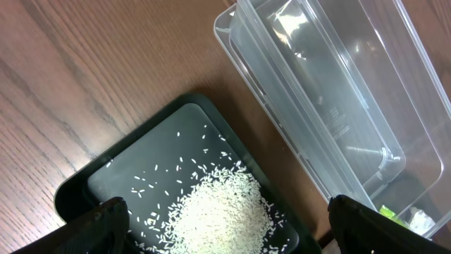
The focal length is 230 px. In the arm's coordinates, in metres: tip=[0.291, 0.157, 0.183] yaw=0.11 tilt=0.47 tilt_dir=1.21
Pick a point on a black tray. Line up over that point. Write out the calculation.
Black tray: pixel (103, 180)
Spot straight below the gripper: (190, 149)
Offset right in the picture ≈ -0.099 m
Offset up in the picture ≈ -0.035 m
Picture right, in the arm's axes = (cos(yaw), sin(yaw)) = (cos(0.11), sin(0.11)) = (0.994, 0.110)
Picture up, in the arm's axes = (-sin(yaw), cos(yaw)) = (-0.110, 0.994)
Move = offset right × picture right + offset up × picture up = -0.099 × (0.994, 0.110) + (-0.035) × (-0.110, 0.994) = (-0.095, -0.046) m
Target = tip + move = (0.291, 0.157) + (-0.095, -0.046) = (0.196, 0.111) m
Length of the move = √((-0.095)² + (-0.046)²) = 0.106 m
Lined up before moving (within 0.02 m)? 0.106 ≥ 0.02, so no
